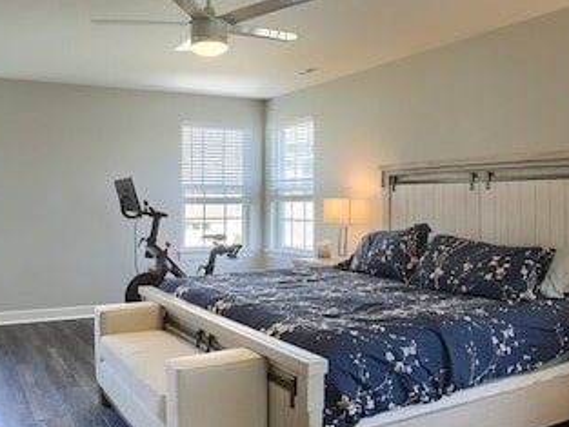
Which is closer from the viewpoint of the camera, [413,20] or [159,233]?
[413,20]

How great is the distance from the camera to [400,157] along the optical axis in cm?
528

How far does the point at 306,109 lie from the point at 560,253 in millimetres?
3366

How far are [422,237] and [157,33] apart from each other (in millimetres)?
2530

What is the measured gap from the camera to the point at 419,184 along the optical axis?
5.04 meters

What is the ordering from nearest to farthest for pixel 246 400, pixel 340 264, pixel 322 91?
pixel 246 400
pixel 340 264
pixel 322 91

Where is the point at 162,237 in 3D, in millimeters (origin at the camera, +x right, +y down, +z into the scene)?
(-1413, 268, 6570)

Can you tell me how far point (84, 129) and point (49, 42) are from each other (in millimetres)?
1788

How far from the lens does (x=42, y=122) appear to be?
5.85 metres

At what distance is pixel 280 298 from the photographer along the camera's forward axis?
3426mm

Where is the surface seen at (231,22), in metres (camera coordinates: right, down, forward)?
(-0.30, -1.07, 3.24)

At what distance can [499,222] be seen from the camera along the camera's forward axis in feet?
14.2

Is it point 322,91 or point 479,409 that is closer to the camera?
point 479,409

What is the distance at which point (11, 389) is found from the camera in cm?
381

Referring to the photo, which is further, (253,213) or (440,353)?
(253,213)

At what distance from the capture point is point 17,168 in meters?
5.73

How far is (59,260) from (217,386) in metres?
4.12

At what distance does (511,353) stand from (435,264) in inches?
42.9

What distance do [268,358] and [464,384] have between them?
0.96 meters

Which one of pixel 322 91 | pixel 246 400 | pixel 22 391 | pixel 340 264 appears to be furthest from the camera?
pixel 322 91

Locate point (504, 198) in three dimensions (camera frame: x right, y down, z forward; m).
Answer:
(1.56, -0.11, 4.32)

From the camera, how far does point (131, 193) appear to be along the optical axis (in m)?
5.48

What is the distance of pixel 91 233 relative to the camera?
20.1 ft
